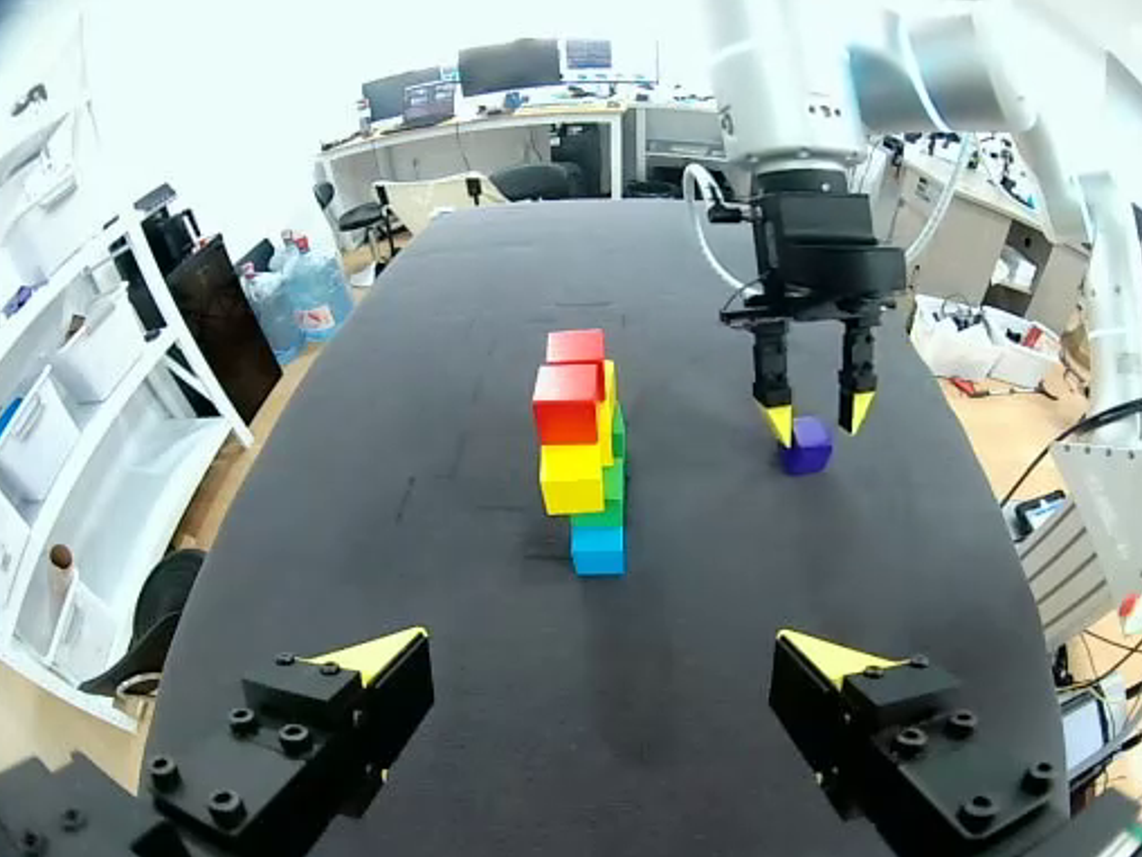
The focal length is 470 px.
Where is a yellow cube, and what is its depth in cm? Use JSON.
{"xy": [569, 471], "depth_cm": 23.2}
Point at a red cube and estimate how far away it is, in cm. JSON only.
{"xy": [569, 388], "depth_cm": 22.9}
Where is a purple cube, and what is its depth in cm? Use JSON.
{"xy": [810, 453], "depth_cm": 32.0}
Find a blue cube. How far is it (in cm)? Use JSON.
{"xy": [594, 543], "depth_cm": 27.3}
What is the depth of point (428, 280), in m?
0.56
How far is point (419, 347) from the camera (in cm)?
46.0
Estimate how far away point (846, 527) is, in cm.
30.6
